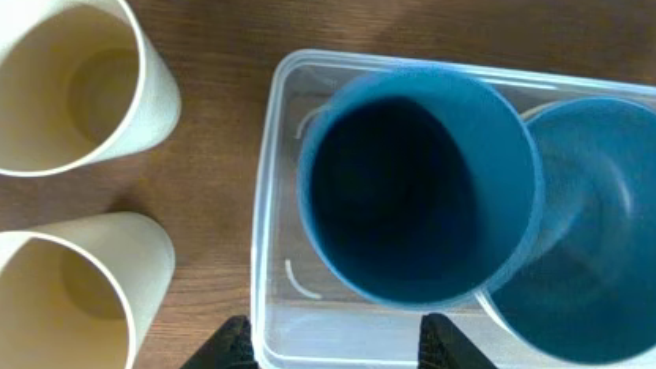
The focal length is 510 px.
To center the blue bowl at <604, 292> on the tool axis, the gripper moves 19 centimeters right and 17 centimeters down.
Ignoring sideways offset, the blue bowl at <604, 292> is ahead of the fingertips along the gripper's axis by 22 centimeters.
